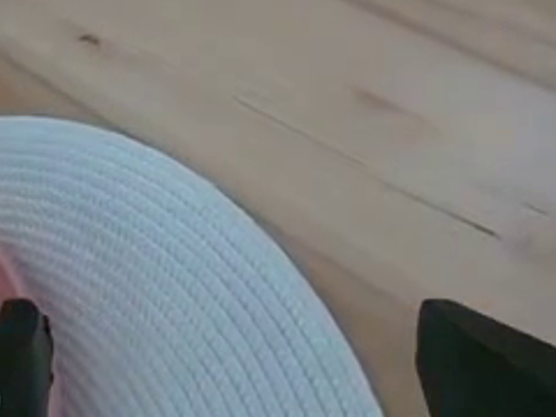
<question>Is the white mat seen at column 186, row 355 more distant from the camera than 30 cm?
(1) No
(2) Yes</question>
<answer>1</answer>
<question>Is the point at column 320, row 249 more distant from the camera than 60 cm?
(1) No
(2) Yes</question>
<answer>1</answer>
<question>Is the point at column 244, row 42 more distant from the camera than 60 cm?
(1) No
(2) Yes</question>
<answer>1</answer>
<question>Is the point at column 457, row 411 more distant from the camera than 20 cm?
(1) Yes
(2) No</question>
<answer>2</answer>
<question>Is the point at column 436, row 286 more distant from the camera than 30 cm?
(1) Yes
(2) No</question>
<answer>2</answer>
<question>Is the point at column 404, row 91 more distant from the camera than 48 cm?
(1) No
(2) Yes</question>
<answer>1</answer>
